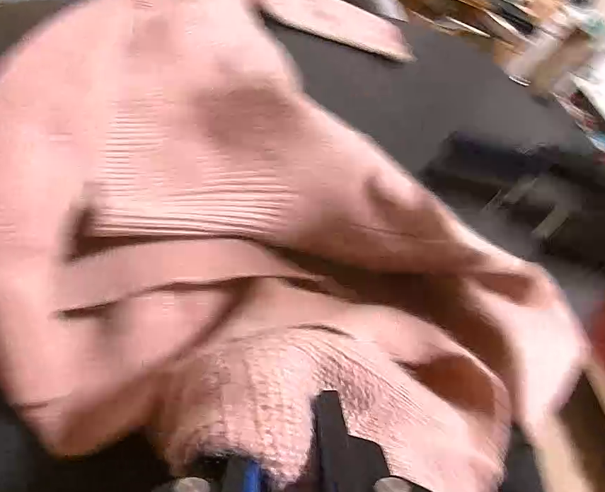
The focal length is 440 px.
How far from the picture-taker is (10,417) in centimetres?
14.6

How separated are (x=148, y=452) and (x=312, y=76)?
0.341 meters

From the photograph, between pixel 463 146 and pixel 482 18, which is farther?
pixel 482 18

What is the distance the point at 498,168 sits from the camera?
18.4 centimetres

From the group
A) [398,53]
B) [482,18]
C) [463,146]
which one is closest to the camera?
[463,146]

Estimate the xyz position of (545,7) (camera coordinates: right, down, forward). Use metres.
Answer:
(1.121, -1.124, 1.553)

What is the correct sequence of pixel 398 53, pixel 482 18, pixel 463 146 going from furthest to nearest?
pixel 482 18, pixel 398 53, pixel 463 146

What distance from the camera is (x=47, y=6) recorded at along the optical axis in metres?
0.300

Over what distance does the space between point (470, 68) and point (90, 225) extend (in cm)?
65.3

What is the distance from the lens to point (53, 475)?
0.142 m

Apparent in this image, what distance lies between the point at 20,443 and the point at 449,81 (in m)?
0.601

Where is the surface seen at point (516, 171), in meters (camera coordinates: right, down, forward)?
(0.097, -0.035, 0.179)

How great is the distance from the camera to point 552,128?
68.2 cm

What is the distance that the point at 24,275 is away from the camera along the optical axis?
136 millimetres

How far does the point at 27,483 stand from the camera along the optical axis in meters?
0.134

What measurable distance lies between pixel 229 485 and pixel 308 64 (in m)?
0.393

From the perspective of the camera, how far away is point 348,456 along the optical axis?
0.269ft

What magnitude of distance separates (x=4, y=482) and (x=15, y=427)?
0.085ft

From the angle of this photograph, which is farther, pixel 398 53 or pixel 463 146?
pixel 398 53

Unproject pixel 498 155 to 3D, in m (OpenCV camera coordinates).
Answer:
(0.092, -0.044, 0.186)

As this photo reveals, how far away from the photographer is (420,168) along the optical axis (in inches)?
14.87

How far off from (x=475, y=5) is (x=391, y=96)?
124.1 centimetres
